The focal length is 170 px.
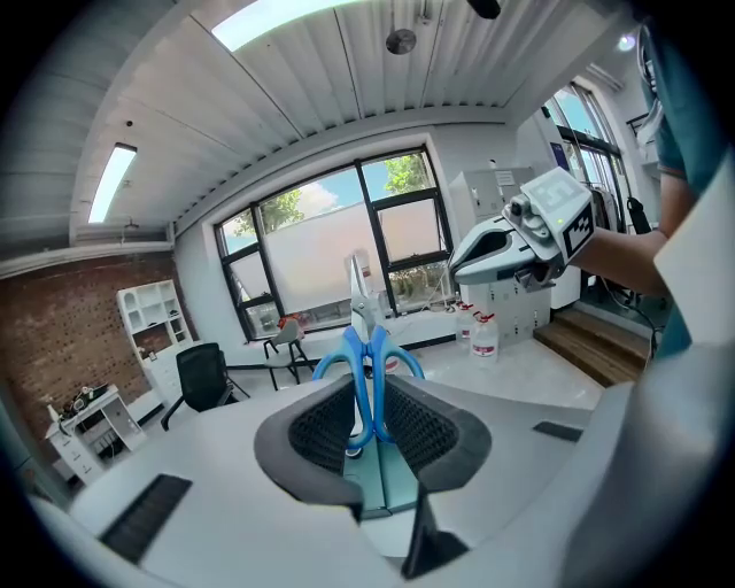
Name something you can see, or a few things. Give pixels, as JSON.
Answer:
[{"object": "scissors", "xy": [371, 345]}]

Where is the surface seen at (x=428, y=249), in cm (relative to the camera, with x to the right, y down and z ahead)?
(91.4, -62.9, 246.8)

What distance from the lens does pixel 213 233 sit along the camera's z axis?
2538 millimetres

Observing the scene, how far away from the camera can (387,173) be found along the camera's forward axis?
2.266m

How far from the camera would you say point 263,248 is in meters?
2.580

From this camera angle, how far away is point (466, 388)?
4.614ft

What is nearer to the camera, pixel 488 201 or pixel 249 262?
pixel 488 201

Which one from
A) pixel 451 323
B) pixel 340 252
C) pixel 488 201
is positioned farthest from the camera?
pixel 340 252

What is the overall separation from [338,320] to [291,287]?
0.962 metres

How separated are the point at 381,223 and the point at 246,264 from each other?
2.492 m

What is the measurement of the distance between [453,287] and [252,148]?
3.462 m

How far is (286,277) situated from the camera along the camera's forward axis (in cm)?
271.9

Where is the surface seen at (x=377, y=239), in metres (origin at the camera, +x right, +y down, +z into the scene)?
(0.140, -0.759, 2.441)

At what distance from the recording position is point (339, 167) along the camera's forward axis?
2268 mm

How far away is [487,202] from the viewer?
1.475m

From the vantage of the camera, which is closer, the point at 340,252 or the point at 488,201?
the point at 488,201

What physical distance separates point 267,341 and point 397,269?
6.855ft

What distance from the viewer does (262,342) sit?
2826 millimetres
